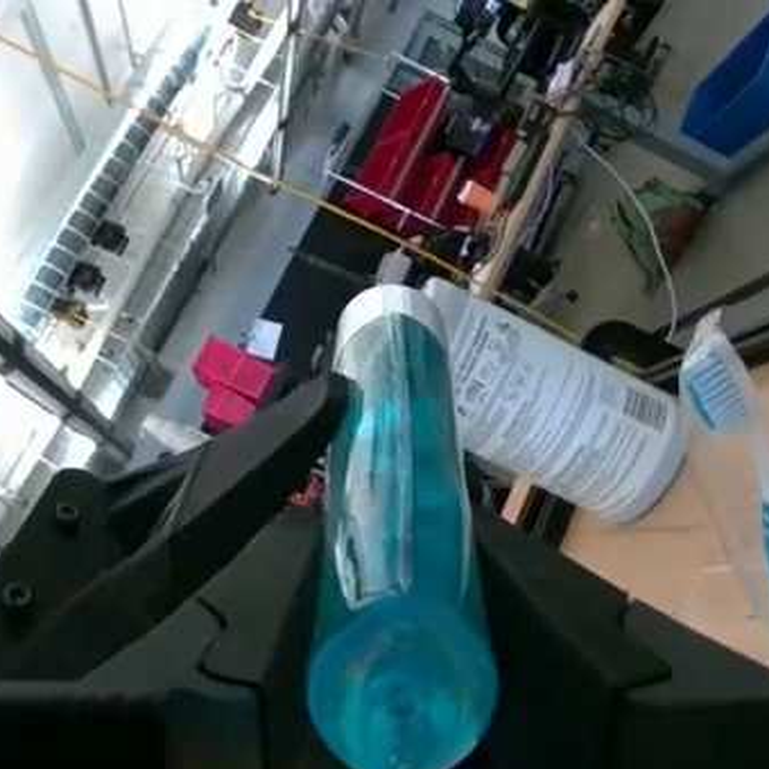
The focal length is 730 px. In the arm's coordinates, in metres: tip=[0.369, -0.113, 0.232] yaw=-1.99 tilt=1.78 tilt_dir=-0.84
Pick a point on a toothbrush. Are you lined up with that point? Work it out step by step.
Toothbrush: pixel (713, 372)
Spot straight below the gripper: right of the image
Error right in the image ≈ 0.083 m (measured in the arm's xy plane; from this camera angle, the point appears left of the landing spot)
Error up in the image ≈ 0.096 m
Image right, in the arm's axes = (cos(yaw), sin(yaw)) = (cos(-1.99), sin(-1.99)) = (-0.407, -0.913)
Image up, in the arm's axes = (-sin(yaw), cos(yaw)) = (0.913, -0.407)
Move = error right × image right + error up × image up = 0.083 × (-0.407, -0.913) + 0.096 × (0.913, -0.407) = (0.054, -0.115) m
Goal = tip + move = (0.369, -0.113) + (0.054, -0.115) = (0.423, -0.228) m
Length of the move = √(0.054² + (-0.115)²) = 0.127 m
Lined up (within 0.02 m)? 0.127 ≥ 0.02, so no
